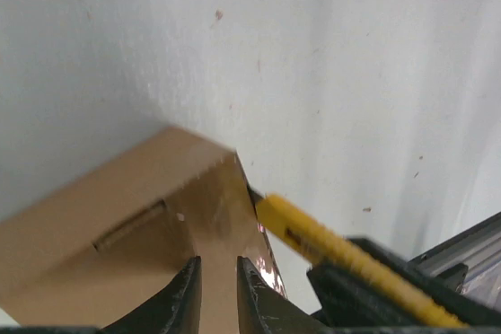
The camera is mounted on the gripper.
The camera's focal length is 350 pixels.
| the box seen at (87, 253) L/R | Left |
